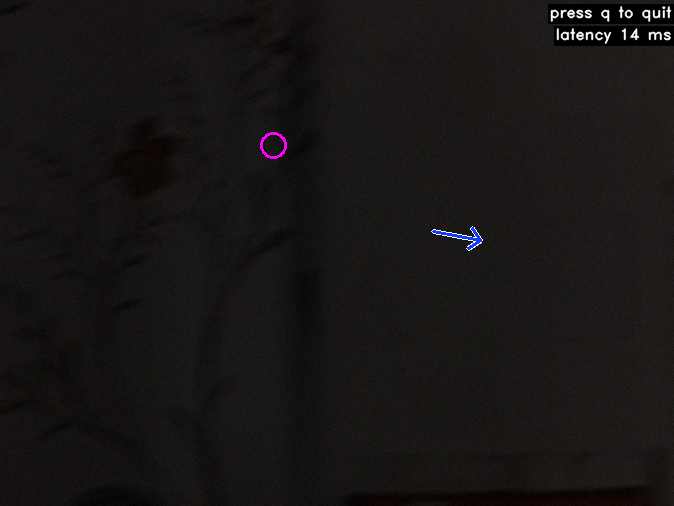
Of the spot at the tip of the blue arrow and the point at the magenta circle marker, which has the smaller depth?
spot at the tip of the blue arrow

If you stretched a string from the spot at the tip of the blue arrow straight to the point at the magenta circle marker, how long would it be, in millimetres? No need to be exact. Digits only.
44

